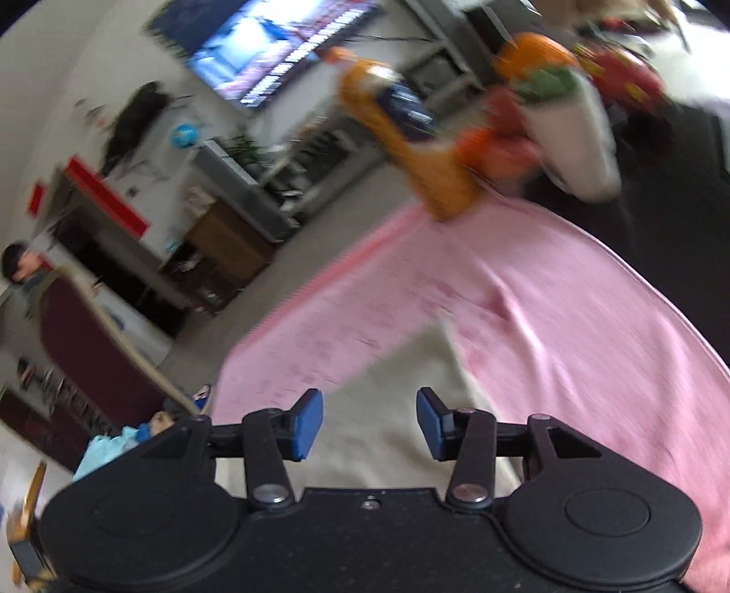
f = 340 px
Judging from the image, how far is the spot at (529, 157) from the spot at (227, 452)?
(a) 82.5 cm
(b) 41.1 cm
b
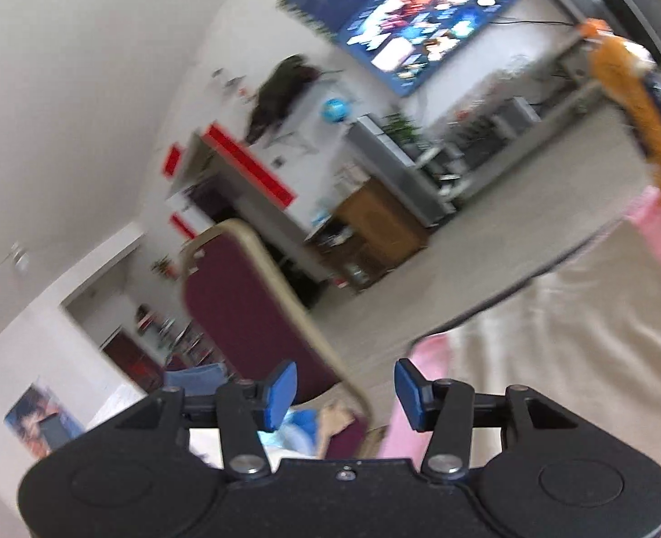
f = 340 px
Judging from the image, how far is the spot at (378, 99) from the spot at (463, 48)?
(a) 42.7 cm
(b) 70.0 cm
b
